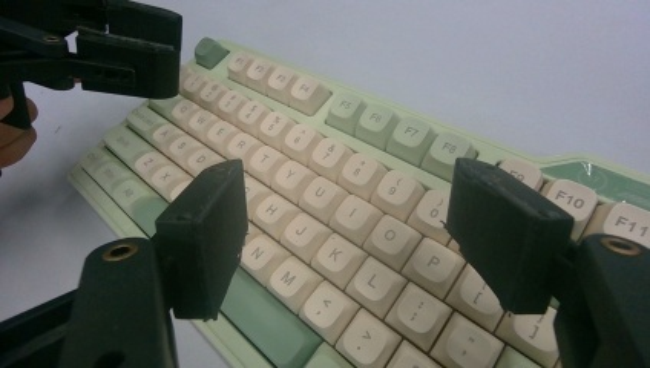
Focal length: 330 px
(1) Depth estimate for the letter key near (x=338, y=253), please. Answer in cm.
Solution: 13.5
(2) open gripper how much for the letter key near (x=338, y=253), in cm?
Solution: 1.7
